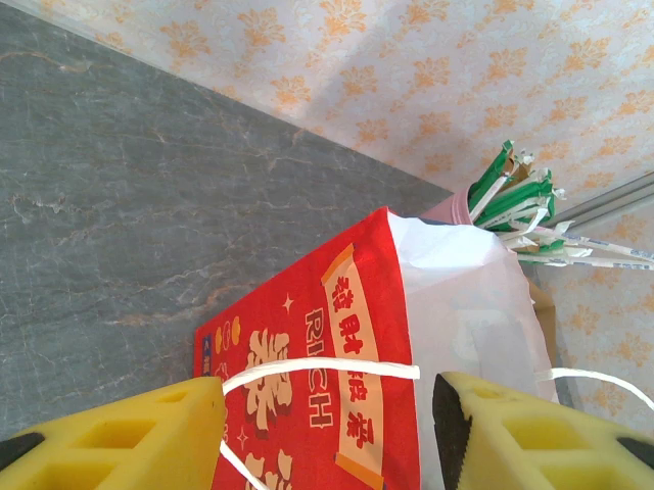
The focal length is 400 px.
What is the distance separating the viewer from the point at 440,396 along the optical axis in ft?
0.287

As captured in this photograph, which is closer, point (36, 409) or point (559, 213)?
point (36, 409)

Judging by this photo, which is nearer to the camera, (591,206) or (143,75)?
(143,75)

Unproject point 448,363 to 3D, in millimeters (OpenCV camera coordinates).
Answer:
(89, 83, 283)

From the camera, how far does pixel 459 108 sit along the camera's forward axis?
0.581 m

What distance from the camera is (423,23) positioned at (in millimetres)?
465

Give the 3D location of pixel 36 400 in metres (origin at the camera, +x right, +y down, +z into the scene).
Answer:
(-0.217, 0.118, 0.302)

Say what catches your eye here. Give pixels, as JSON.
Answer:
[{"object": "white string handle", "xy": [319, 362]}]

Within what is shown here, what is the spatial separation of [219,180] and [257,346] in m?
0.258

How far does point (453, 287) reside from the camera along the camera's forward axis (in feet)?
0.900

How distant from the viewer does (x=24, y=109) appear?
38.0 centimetres

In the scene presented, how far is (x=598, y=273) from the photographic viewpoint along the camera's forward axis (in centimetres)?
76.6

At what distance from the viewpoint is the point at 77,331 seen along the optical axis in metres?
0.334

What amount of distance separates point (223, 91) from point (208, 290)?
0.281 m

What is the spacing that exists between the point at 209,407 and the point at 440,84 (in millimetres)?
554

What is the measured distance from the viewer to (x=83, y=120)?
1.337 ft

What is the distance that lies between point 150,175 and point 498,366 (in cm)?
37.3

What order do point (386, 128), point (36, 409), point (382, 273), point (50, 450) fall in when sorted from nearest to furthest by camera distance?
point (50, 450), point (382, 273), point (36, 409), point (386, 128)
